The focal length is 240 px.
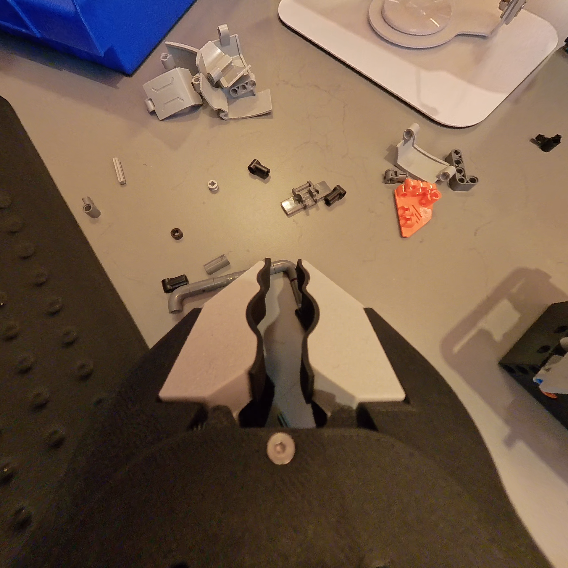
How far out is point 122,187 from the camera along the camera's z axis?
18.3 centimetres

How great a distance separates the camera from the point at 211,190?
180mm

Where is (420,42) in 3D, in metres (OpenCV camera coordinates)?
(0.121, -0.214, 0.211)

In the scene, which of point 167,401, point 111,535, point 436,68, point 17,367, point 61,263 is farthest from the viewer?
point 436,68

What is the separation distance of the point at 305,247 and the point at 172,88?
16.7cm

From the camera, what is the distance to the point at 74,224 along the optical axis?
0.170 meters

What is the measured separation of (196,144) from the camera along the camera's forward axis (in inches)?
7.64

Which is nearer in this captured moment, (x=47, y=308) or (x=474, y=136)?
(x=47, y=308)

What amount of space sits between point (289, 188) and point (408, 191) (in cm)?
8.5

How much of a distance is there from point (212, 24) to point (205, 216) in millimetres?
214

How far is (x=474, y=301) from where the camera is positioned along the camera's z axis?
0.155 meters

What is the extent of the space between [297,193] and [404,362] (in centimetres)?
13.6

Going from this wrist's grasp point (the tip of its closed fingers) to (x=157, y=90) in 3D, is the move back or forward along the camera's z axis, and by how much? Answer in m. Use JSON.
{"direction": "forward", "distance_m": 0.037}

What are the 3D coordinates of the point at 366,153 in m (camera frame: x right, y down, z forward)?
(0.066, -0.104, 0.190)

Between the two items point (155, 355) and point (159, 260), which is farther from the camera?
point (159, 260)

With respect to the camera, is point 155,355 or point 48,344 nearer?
point 155,355

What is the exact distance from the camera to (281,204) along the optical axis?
17.4cm

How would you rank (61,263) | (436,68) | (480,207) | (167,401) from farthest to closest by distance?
(436,68), (480,207), (61,263), (167,401)

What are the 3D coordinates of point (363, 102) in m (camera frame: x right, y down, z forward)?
(0.068, -0.155, 0.204)

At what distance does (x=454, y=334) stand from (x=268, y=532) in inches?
6.13

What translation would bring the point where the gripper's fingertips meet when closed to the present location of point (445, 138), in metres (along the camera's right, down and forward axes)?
(0.129, -0.102, 0.039)

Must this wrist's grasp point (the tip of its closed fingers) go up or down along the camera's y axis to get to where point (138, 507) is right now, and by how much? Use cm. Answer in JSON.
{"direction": "down", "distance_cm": 5.4}

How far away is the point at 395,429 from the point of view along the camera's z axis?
0.185 ft

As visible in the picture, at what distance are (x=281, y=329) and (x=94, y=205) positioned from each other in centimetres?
16.7

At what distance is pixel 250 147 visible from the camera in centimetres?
19.3

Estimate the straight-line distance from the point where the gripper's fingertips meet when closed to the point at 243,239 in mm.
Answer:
38

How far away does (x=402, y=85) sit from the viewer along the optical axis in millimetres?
204
